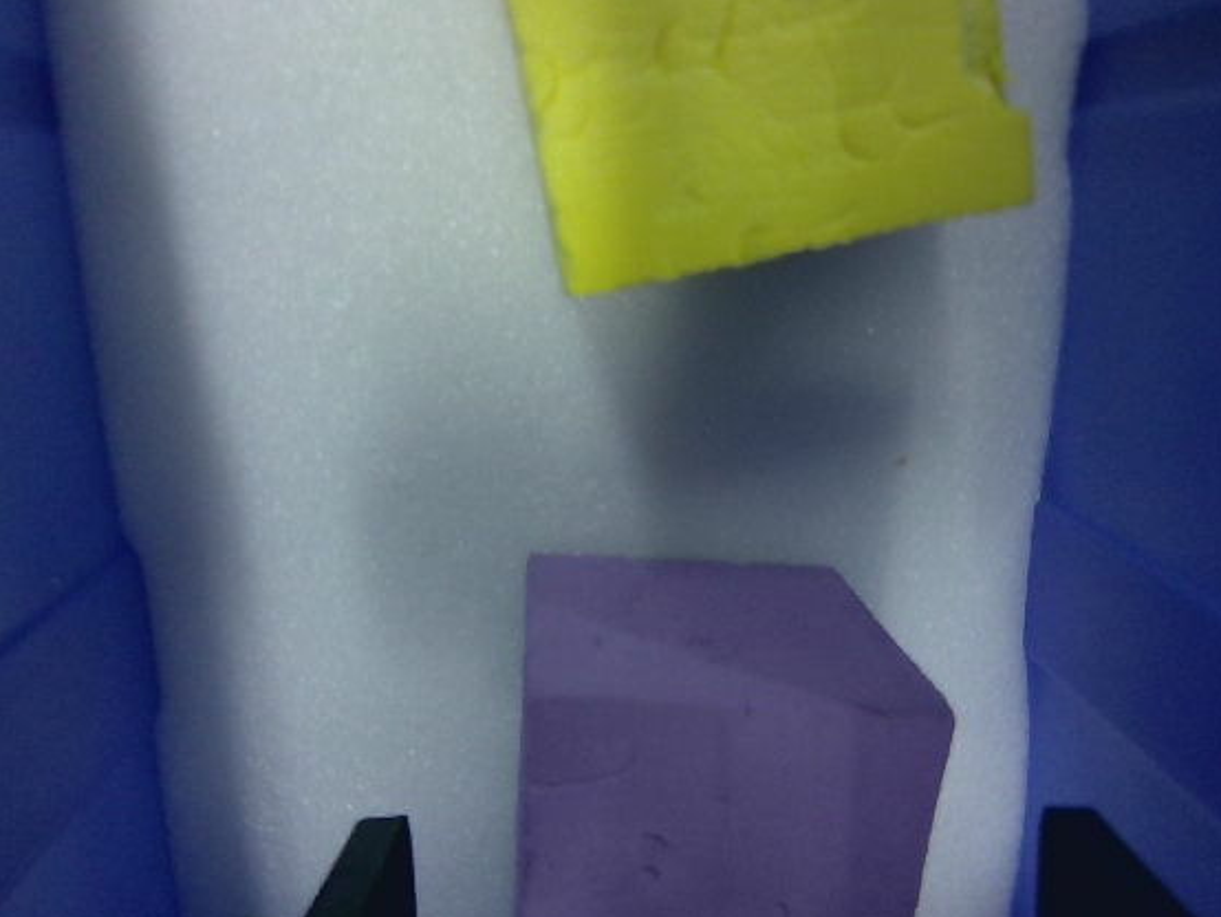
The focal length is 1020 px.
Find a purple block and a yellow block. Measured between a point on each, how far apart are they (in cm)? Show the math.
Purple block: at (721, 803), depth ≈ 14.2 cm
Yellow block: at (776, 106), depth ≈ 11.8 cm
Offset in the image plane ≈ 8.9 cm
Depth offset = 14.2 - 11.8 = 2.4 cm
Straight-line distance = √(offset in the image plane² + depth offset²) = √(8.9² + 2.4²) = 9.2 cm
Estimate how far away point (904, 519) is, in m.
0.198
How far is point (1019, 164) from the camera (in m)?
0.121
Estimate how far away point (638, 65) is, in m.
0.116
